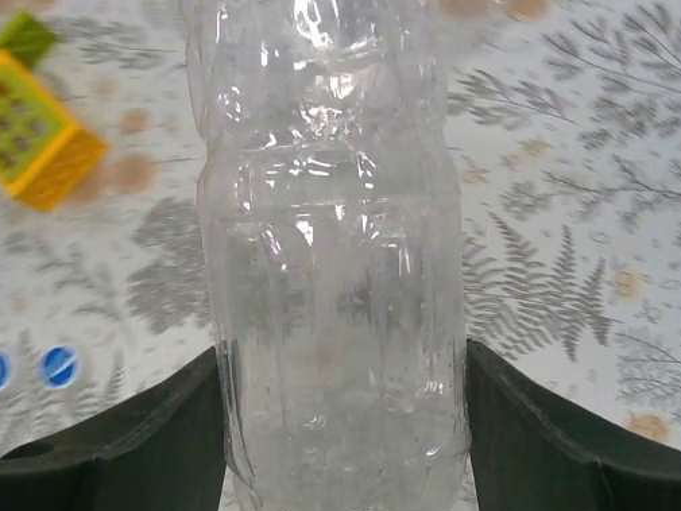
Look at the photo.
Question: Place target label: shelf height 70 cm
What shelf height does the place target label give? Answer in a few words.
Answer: 70 cm

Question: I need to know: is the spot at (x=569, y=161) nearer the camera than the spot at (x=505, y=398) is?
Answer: No

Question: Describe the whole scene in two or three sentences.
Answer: A clear, ridged plastic bottle fills the middle of the view, with dark gripper fingers on either side of it near the bottom. Behind it is a pale surface printed with grey ferns, leafy sprigs and tan dots. A yellow and green object and some small round blue and white items are at the left.

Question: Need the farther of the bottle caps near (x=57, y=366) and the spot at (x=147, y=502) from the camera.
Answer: The bottle caps near (x=57, y=366)

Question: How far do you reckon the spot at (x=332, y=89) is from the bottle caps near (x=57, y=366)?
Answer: About 10.9 inches

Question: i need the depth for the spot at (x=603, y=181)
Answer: About 12.1 inches

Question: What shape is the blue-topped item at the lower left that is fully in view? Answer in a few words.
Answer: Round, like a disc

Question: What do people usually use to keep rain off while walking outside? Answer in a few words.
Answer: An umbrella

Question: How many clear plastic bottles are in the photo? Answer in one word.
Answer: One

